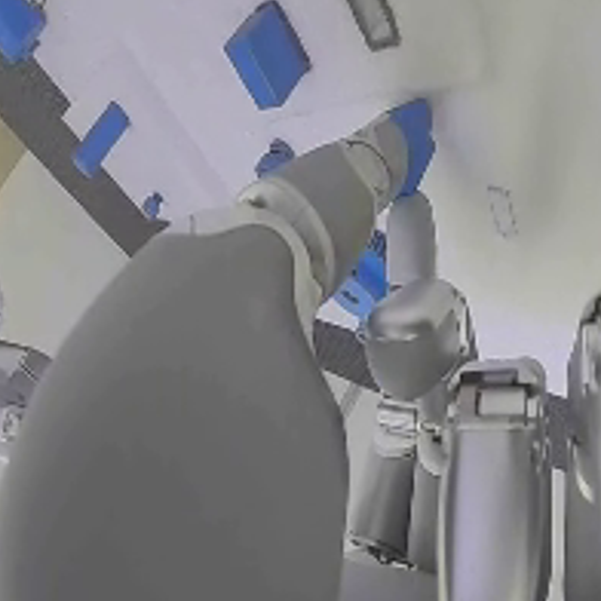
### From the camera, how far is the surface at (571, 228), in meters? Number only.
0.118

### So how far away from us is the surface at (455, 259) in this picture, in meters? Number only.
0.171

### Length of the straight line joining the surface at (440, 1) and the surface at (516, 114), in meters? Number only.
0.036

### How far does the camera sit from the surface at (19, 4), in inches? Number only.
7.8

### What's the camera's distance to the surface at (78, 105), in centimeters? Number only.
26.0

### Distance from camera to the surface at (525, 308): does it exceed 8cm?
Yes.

